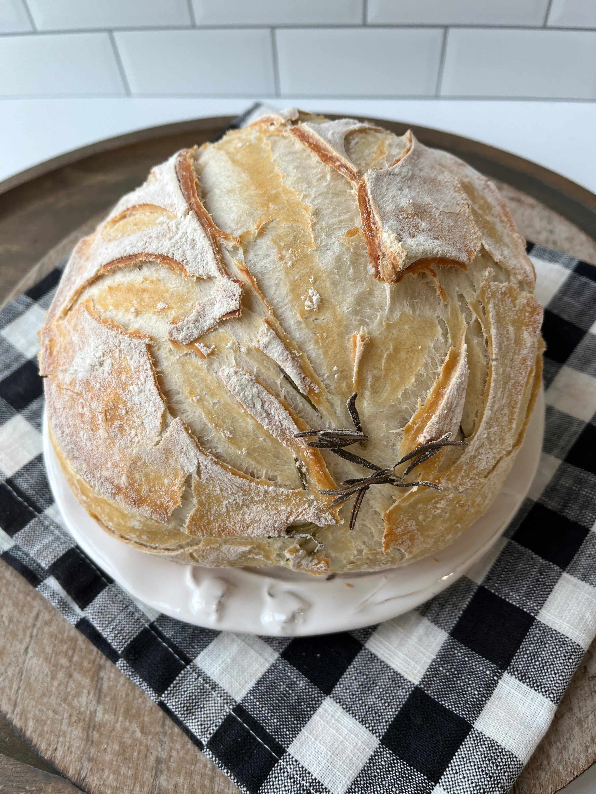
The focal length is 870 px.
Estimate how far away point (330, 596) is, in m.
0.436
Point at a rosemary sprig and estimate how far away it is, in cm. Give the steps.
Pixel: (378, 472)
Edge pixels: (294, 436), (466, 445)
Size in the image = sqrt((466 - 294)**2 + (445 - 436)**2) = 172 px
Physical size ~ 7.7 cm
Depth = focal length * physical size / size in the image = 870 * 7.7 / 172 = 38.9 cm
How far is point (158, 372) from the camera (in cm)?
40.4
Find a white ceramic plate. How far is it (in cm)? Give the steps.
Pixel: (282, 586)
Edge pixels: (91, 558), (497, 538)
Size in the image = sqrt((497 - 91)**2 + (558 - 538)**2) = 406 px
Physical size ~ 20.6 cm
Depth = focal length * physical size / size in the image = 870 * 20.6 / 406 = 44.1 cm
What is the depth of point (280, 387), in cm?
39.6
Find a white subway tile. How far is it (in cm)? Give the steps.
Pixel: (359, 61)
Edge pixels: (280, 61), (439, 59)
Size in the image = sqrt((439 - 280)**2 + (61 - 59)**2) = 159 px
Physical size ~ 13.3 cm
Depth = focal length * physical size / size in the image = 870 * 13.3 / 159 = 72.8 cm
